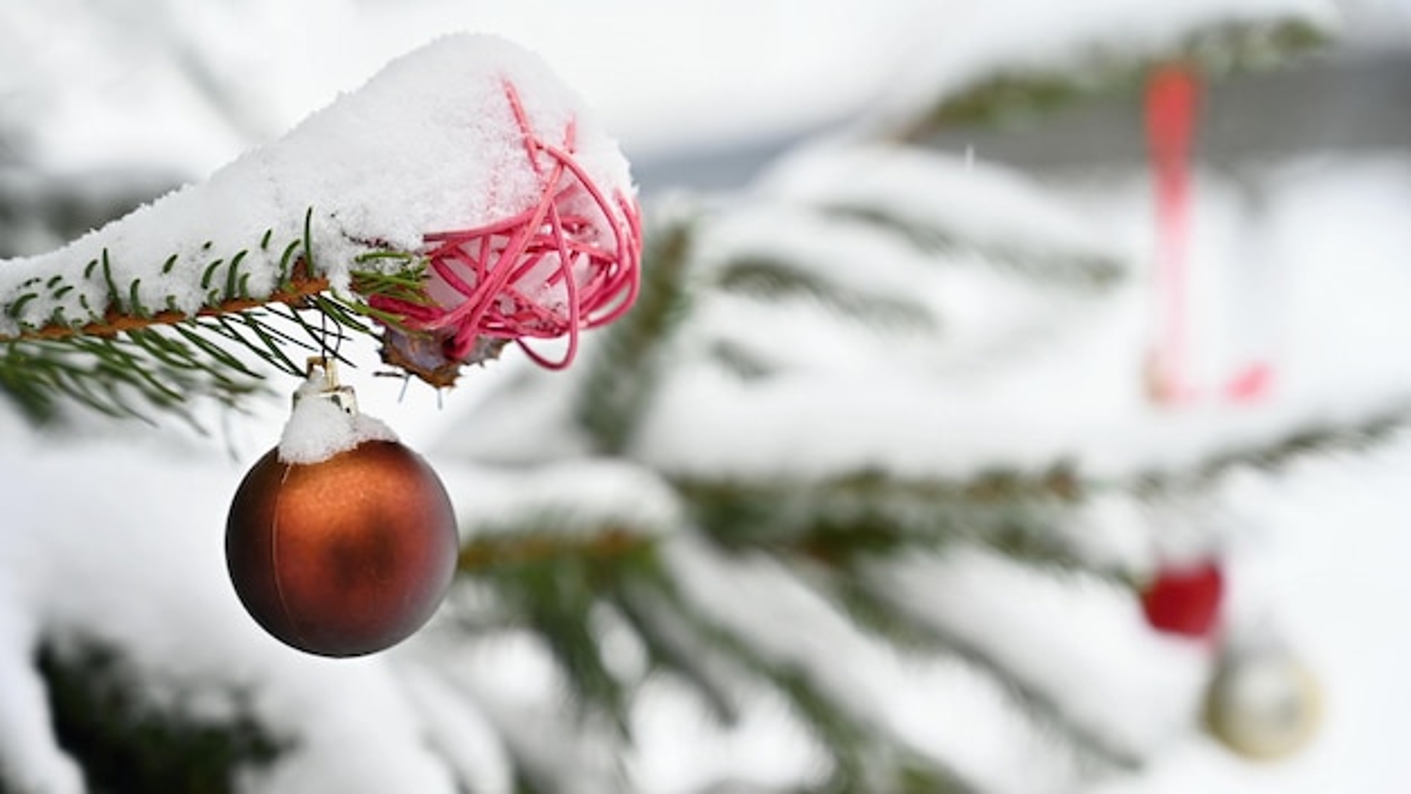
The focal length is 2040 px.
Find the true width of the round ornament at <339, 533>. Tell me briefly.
Roughly 5.9 cm.
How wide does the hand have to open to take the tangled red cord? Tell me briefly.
6.4 cm wide.
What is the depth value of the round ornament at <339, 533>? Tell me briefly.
Close to 52.0 cm.
